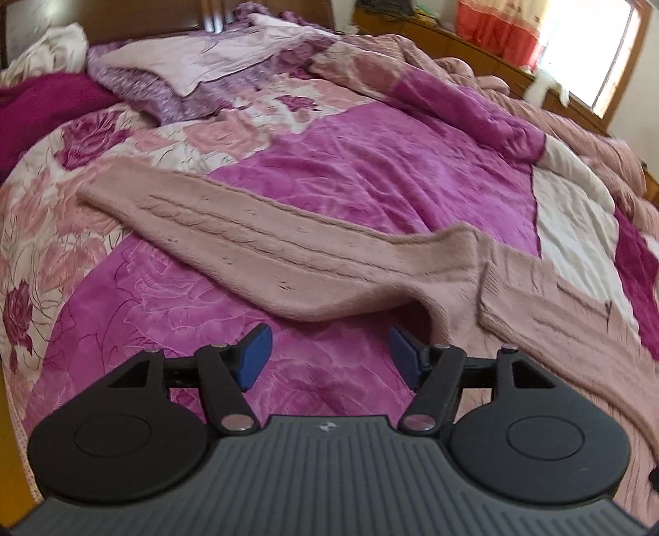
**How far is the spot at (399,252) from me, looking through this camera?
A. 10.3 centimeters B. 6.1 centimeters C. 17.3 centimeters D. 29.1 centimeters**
D

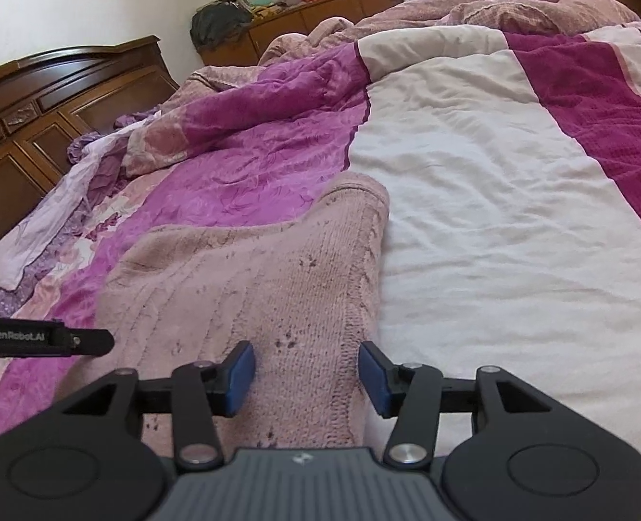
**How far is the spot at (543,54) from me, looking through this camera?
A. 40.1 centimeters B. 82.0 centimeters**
A

